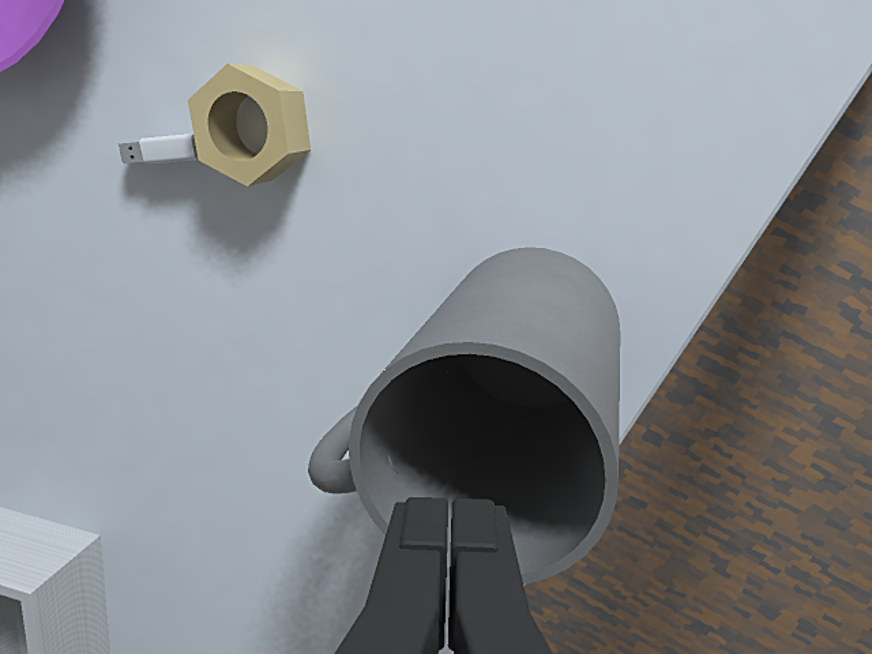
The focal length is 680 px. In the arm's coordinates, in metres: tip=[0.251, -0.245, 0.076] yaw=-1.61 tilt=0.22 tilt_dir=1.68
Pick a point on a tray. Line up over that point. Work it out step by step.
Tray: at (51, 587)
Going straight down, the gripper lands at: (532, 331)
Gap right in the image ≈ -0.229 m
Gap up in the image ≈ -0.149 m
Image right, in the arm's axes = (cos(yaw), sin(yaw)) = (cos(-1.61), sin(-1.61)) = (-0.039, -0.999)
Image up, in the arm's axes = (-sin(yaw), cos(yaw)) = (0.999, -0.039)
Move = gap right · image right + gap up · image up = -0.229 · (-0.039, -0.999) + (-0.149) · (0.999, -0.039) = (-0.140, 0.235) m
New position = tip + move = (0.251, -0.245) + (-0.140, 0.235) = (0.111, -0.010) m
Length of the move = √((-0.140)² + 0.235²) = 0.274 m
Lined up before moving (within 0.02 m)? 0.274 ≥ 0.02, so no
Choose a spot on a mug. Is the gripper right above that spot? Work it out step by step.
Mug: at (497, 410)
Going straight down, the gripper lands at: (532, 331)
Gap right in the image ≈ -0.011 m
Gap up in the image ≈ -0.030 m
Image right, in the arm's axes = (cos(yaw), sin(yaw)) = (cos(-1.61), sin(-1.61)) = (-0.039, -0.999)
Image up, in the arm's axes = (-sin(yaw), cos(yaw)) = (0.999, -0.039)
Move = gap right · image right + gap up · image up = -0.011 · (-0.039, -0.999) + (-0.030) · (0.999, -0.039) = (-0.030, 0.012) m
New position = tip + move = (0.251, -0.245) + (-0.030, 0.012) = (0.221, -0.233) m
Length of the move = √((-0.030)² + 0.012²) = 0.032 m
Lined up (within 0.02 m)? 0.032 ≥ 0.02, so no
